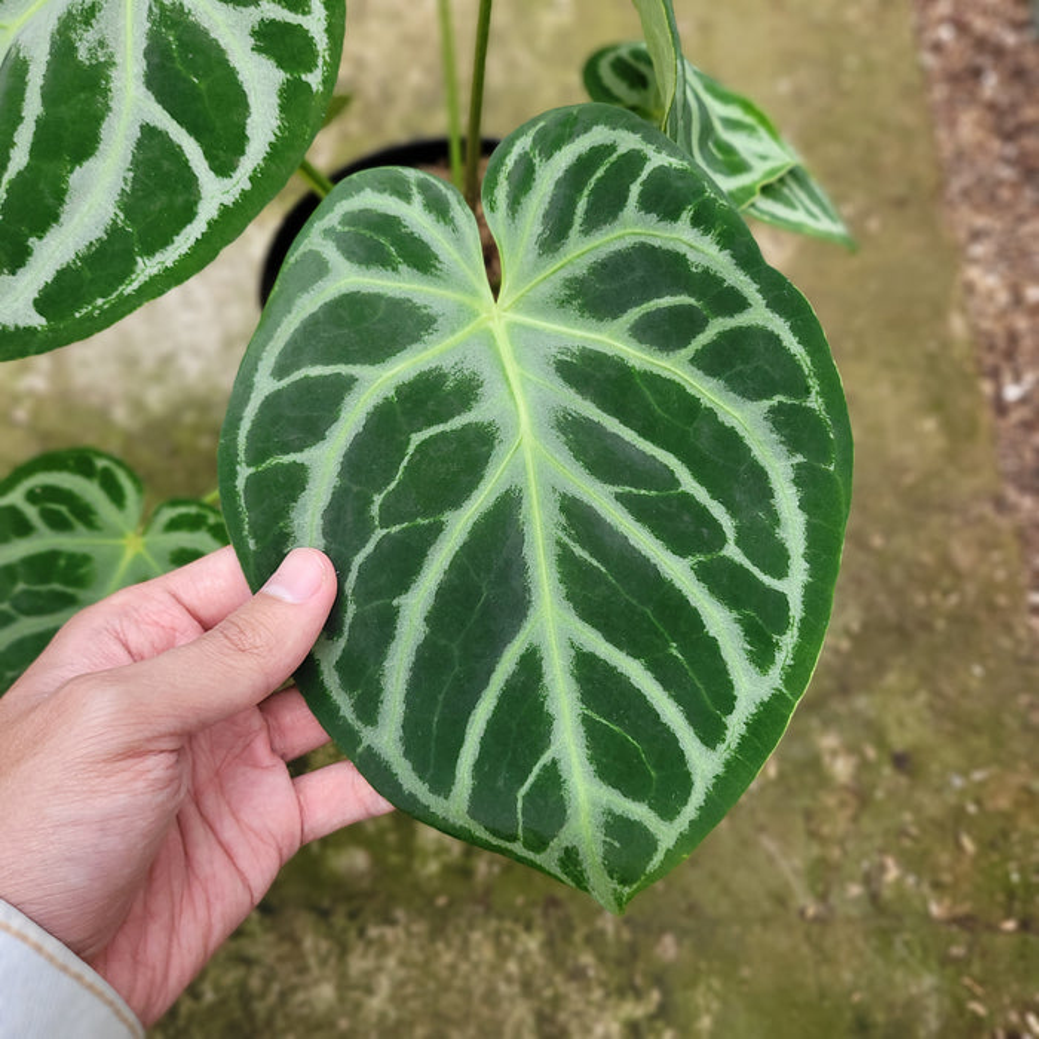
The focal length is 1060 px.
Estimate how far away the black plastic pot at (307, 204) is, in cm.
48.2
